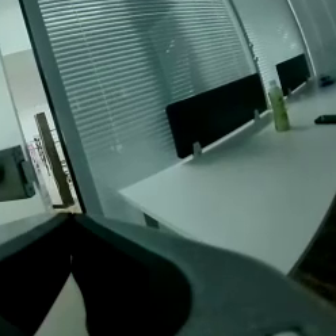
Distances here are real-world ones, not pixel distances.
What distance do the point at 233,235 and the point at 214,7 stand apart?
125.2 centimetres

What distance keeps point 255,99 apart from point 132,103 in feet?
2.610

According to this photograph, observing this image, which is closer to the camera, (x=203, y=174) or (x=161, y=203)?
(x=161, y=203)

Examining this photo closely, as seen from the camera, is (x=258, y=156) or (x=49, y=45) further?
(x=258, y=156)

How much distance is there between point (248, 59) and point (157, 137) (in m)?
0.881

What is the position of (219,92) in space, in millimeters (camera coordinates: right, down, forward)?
(271, -349, 1025)

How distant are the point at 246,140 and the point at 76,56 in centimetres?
81.3

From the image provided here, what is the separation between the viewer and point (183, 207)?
0.611 meters

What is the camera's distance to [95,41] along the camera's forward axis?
2.174 feet

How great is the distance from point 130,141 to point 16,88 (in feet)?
7.678

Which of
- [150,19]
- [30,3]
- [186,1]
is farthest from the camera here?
[186,1]

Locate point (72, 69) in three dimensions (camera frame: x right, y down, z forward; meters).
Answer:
(-0.325, -0.350, 0.623)

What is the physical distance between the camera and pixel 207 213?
1.846 feet

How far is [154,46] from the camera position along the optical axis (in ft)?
2.745

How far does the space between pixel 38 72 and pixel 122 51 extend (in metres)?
0.366

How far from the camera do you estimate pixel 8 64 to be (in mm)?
1876

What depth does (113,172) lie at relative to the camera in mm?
781

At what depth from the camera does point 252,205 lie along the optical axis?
0.541 meters

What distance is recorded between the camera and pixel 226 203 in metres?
0.580

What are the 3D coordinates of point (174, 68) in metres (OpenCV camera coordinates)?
(0.053, -0.447, 0.911)

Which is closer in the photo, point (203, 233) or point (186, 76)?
point (203, 233)

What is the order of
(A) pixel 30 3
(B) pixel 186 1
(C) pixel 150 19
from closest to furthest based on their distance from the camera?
1. (A) pixel 30 3
2. (C) pixel 150 19
3. (B) pixel 186 1

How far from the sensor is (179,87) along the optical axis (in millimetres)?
939
